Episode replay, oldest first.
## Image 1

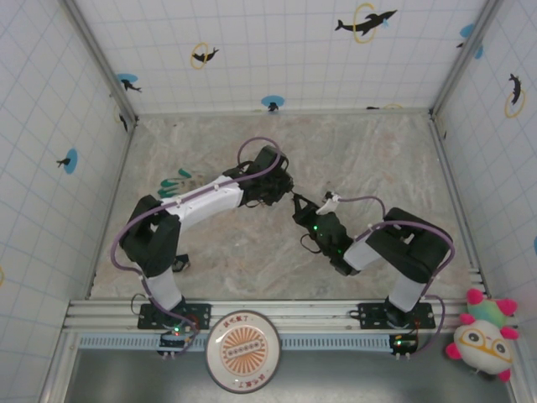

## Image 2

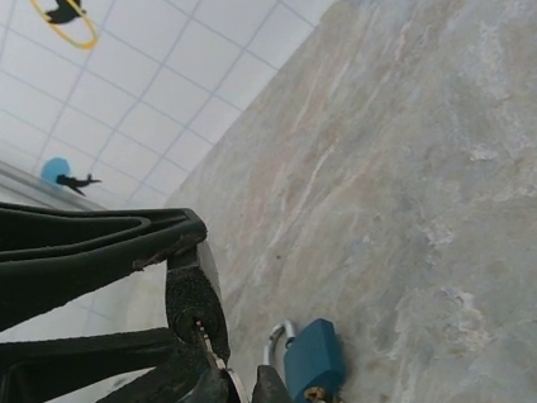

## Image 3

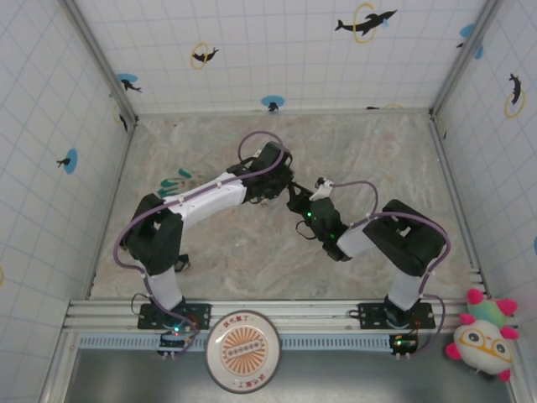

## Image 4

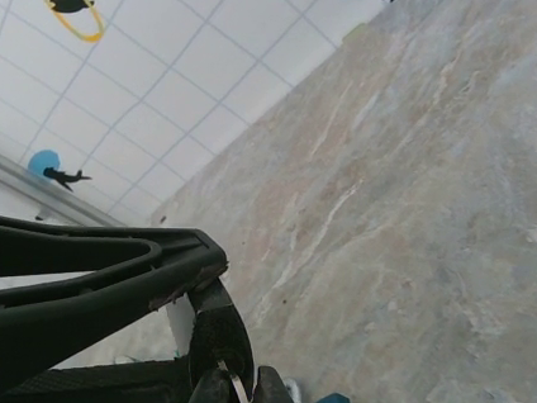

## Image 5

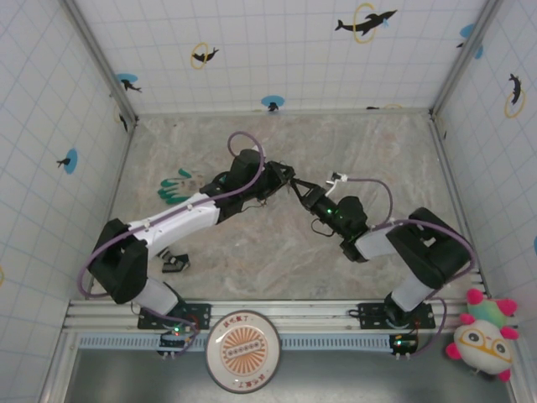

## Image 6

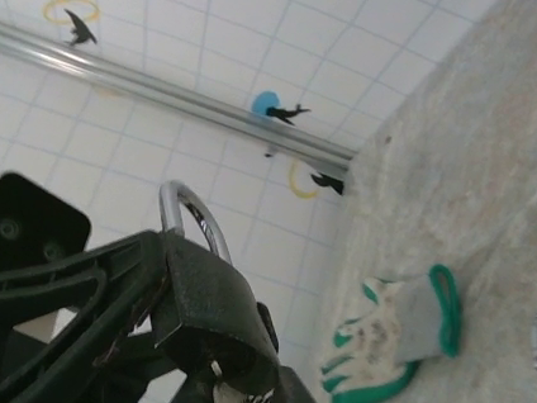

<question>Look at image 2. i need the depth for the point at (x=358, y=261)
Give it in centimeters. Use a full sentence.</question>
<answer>The photo places the point at (x=358, y=261) at a depth of 27 centimeters.</answer>
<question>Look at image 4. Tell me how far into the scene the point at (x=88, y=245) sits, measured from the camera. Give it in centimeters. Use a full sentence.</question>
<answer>From the lens, the point at (x=88, y=245) is about 10 centimeters away.</answer>
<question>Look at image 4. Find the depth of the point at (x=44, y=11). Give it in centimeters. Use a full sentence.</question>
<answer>From where the picture was taken, the point at (x=44, y=11) is about 54 centimeters away.</answer>
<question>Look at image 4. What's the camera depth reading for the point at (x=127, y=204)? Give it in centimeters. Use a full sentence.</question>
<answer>The distance from the camera to the point at (x=127, y=204) is 78 centimeters.</answer>
